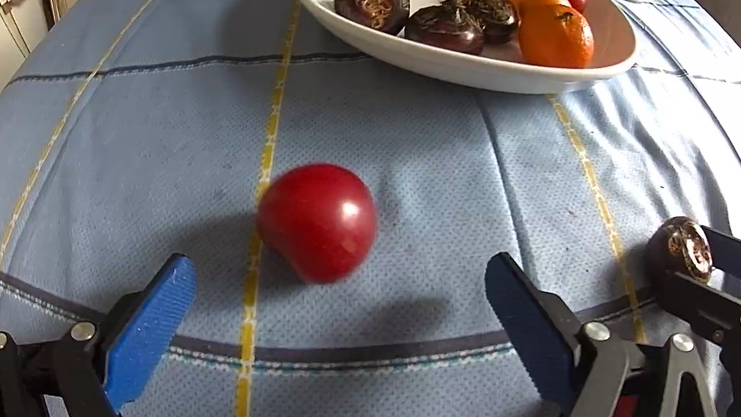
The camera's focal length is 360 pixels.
Is the small red tomato at (317,214) less broad than 20mm? -> No
With respect to the fruit at (554,34), is the small red tomato at (317,214) on the right or the left as seen in the photo? -> left
With respect to the fruit at (554,34), where is the small red tomato at (317,214) in depth from the camera: farther or closer? -> closer
For reaching the fruit at (554,34), does the small red tomato at (317,214) go up or down in the picture? -> up
